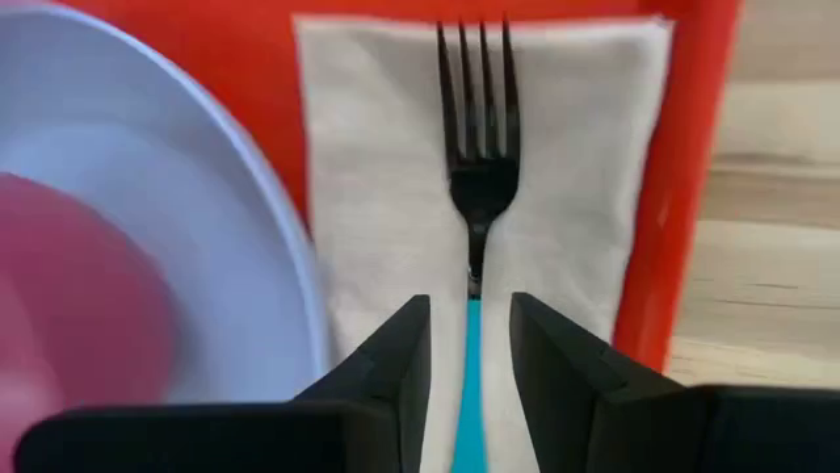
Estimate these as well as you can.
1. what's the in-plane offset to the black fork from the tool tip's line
right: 10 millimetres / up: 27 millimetres
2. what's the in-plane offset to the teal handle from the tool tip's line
right: 9 millimetres / down: 92 millimetres
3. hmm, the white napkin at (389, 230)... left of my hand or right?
left
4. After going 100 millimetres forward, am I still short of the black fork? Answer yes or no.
no
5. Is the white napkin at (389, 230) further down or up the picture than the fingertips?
up
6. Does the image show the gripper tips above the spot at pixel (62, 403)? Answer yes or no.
yes
